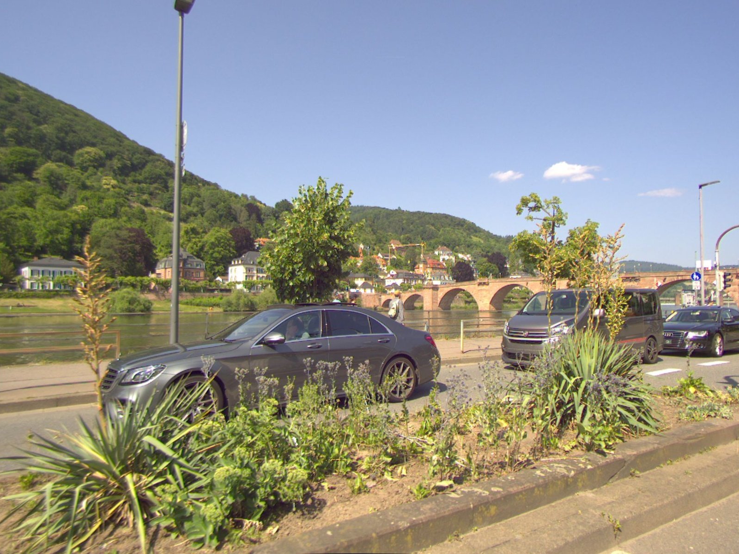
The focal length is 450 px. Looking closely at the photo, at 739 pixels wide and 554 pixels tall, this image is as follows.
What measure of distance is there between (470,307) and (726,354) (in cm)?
795

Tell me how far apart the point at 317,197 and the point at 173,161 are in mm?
4397

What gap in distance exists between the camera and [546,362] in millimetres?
4156

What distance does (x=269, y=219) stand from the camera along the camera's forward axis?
43.2ft

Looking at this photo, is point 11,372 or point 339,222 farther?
point 339,222

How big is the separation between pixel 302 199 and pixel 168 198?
4731 millimetres

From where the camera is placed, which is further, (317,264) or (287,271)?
(287,271)

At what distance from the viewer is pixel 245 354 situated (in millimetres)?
5743

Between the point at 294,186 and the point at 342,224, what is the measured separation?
1735mm

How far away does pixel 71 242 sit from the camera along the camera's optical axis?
2.61 meters

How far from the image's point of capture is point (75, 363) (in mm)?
9580

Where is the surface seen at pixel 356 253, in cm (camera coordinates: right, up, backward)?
(-40, 67, -1360)

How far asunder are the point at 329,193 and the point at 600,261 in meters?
9.74

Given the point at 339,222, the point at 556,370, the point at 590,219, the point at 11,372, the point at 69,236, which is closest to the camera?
the point at 69,236

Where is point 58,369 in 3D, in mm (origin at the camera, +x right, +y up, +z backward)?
(-6345, -1812, -9112)

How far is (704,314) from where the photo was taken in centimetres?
1635

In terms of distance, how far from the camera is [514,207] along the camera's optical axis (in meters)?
20.6

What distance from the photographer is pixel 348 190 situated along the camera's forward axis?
13.1 meters

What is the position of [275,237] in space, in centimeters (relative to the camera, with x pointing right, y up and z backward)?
(-279, 110, -1335)

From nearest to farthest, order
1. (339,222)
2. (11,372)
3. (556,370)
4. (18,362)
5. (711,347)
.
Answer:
(556,370)
(11,372)
(18,362)
(339,222)
(711,347)

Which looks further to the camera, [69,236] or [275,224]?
[275,224]

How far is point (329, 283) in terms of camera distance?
1317cm

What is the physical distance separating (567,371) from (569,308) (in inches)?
24.7
